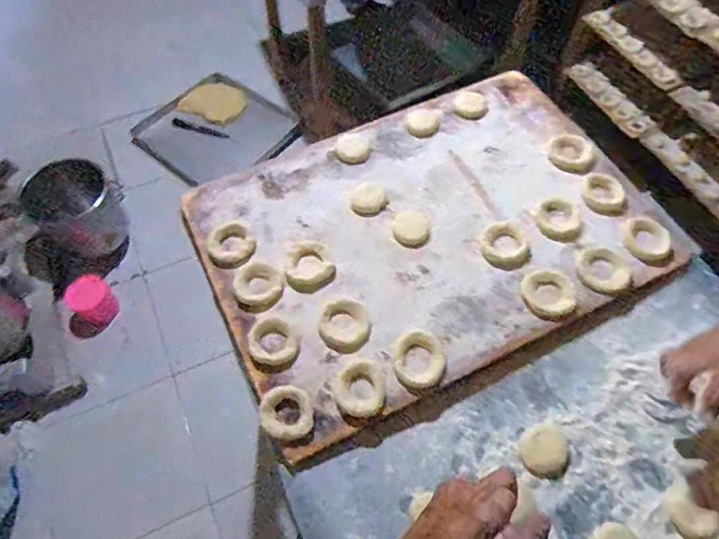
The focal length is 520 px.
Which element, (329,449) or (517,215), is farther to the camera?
(517,215)

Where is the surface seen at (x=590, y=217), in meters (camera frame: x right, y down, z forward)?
(0.322, -0.073, 0.718)

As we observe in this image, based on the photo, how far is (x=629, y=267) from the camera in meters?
0.691

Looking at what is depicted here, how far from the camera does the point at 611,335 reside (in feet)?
2.133

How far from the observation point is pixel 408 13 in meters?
1.826

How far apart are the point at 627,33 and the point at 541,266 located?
1.388 metres

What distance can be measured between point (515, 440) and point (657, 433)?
0.525 ft

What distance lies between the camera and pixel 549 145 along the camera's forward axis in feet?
2.527

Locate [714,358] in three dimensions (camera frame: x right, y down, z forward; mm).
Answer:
(357, 90, 518)

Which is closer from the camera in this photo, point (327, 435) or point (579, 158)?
point (327, 435)

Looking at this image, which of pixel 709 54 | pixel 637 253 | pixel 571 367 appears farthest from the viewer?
pixel 709 54

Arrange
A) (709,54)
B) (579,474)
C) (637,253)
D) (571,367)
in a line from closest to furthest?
(579,474), (571,367), (637,253), (709,54)

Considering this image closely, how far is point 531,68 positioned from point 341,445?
169.9 cm

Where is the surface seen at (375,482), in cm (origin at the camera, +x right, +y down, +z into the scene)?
(1.8, 23.6, 57.0)

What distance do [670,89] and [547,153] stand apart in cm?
109.2

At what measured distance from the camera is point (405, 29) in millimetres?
1859

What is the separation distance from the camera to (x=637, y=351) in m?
0.641

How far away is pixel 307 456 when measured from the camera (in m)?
0.573

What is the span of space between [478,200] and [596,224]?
0.166m

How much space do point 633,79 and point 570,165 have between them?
1248 millimetres

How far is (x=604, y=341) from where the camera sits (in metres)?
0.645

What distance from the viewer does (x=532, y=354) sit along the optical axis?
0.631 m

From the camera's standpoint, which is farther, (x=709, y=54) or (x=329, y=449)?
(x=709, y=54)
